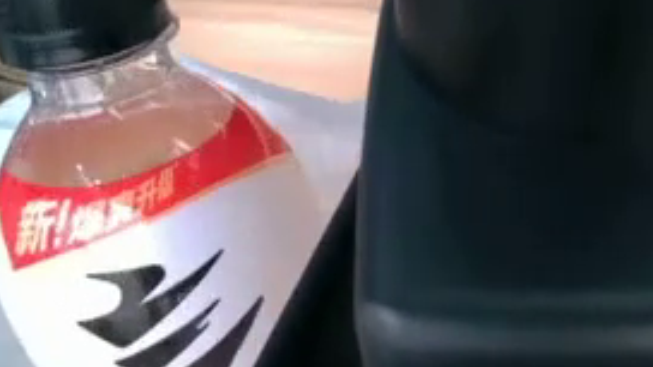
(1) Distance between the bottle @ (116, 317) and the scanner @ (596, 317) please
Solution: 11.7cm
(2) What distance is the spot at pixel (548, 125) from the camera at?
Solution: 6.0cm
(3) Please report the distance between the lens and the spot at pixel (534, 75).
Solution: 5.8cm
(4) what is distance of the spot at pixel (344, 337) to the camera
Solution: 8.5cm
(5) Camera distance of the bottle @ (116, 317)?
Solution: 15.2cm
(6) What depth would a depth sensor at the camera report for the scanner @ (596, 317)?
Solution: 5.0cm
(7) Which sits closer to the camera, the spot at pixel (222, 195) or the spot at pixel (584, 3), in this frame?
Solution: the spot at pixel (584, 3)
